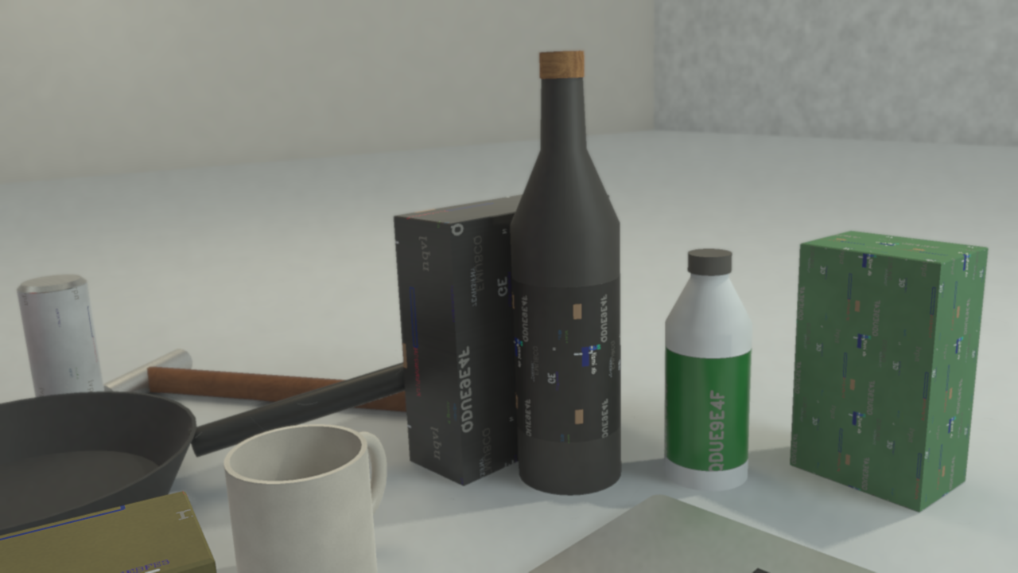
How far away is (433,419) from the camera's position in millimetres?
629

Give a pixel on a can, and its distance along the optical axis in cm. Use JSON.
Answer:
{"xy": [60, 335], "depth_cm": 70.6}

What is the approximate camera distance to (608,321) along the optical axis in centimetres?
58.1

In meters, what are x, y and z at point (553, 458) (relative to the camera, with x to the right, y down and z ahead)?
(0.031, 0.120, 0.595)

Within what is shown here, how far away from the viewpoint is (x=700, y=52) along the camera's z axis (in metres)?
4.01

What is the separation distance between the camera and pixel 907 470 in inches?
22.05

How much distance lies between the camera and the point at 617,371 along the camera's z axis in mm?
599

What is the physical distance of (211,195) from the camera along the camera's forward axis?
2.36m

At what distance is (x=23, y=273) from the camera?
1416mm

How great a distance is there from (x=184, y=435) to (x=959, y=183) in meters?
1.98

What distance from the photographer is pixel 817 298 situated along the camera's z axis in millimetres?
590

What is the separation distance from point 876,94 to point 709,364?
3089 millimetres

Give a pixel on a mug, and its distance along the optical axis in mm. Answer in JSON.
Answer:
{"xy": [308, 508], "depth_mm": 449}

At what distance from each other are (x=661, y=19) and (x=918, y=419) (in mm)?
3931

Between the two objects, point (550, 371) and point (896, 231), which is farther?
point (896, 231)

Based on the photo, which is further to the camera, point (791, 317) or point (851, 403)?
point (791, 317)

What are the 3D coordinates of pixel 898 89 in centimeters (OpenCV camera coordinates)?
(145.5, -73.6, 320.2)

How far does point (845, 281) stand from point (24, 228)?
1.86 meters

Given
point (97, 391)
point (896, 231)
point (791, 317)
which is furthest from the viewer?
point (896, 231)
